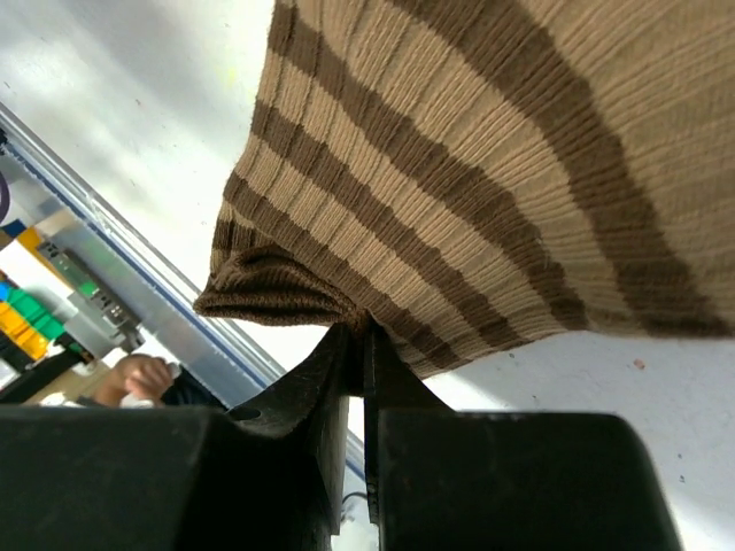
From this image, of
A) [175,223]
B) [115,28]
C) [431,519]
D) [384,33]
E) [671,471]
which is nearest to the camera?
[431,519]

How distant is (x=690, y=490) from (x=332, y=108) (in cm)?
11.9

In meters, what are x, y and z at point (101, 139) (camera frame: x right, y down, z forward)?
(-0.127, -0.062, 0.206)

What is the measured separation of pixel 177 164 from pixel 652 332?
16.2cm

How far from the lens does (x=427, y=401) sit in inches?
3.23

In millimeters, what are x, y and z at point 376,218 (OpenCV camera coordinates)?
(0, -11, 95)

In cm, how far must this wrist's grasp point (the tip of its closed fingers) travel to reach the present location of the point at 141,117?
10.8

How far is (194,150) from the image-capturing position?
150mm

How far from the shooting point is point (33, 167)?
1.151ft

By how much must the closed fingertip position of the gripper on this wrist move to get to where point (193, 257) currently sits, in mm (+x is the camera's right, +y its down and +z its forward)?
(-95, -27, 99)

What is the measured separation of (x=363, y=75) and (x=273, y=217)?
5.4cm

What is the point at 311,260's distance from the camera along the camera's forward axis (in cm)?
12.0

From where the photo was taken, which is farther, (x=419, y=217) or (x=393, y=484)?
(x=419, y=217)

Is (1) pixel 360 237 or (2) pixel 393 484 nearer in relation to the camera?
(2) pixel 393 484

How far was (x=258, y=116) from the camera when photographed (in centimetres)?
9.6

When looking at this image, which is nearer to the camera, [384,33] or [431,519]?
[431,519]

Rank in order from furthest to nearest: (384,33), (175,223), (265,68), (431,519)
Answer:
(175,223)
(265,68)
(384,33)
(431,519)

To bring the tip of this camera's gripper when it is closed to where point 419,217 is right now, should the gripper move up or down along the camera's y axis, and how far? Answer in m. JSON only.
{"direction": "up", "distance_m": 0.029}

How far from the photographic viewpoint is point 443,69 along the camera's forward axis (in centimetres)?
6.2

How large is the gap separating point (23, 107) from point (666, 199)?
32.5 centimetres

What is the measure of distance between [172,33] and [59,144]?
0.677ft

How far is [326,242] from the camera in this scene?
112mm

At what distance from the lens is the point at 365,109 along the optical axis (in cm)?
7.6

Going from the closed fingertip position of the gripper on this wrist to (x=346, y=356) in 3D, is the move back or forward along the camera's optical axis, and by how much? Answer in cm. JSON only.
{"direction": "back", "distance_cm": 3.4}

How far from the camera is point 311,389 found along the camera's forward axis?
0.088m

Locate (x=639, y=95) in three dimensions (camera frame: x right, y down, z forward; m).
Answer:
(0.027, -0.018, 0.046)
